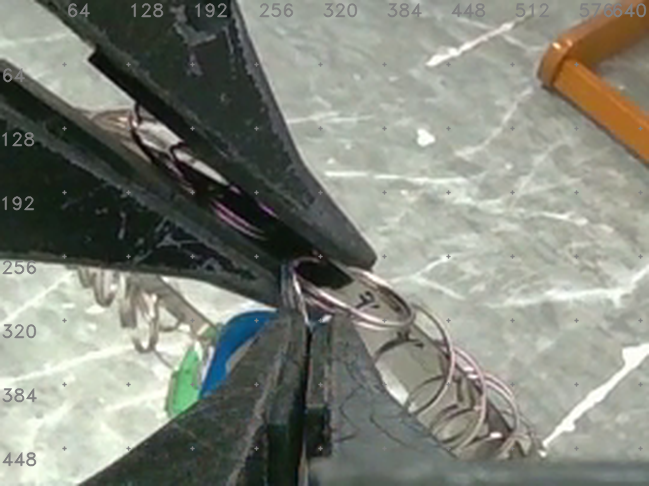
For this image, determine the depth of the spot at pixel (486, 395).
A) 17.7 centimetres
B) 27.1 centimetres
A
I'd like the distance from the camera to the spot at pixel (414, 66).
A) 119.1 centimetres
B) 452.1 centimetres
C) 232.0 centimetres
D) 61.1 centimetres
D
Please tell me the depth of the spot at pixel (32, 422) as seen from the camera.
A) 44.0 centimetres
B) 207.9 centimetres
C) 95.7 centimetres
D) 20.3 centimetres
A
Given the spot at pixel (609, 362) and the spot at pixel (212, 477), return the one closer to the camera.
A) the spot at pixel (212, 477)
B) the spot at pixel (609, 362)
A
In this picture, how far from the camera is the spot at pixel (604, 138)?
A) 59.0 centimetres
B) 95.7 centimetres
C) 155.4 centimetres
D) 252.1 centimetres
A
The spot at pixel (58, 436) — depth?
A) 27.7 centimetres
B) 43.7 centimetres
B
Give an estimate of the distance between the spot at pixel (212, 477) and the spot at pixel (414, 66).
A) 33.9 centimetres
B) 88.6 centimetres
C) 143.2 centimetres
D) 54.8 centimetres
D
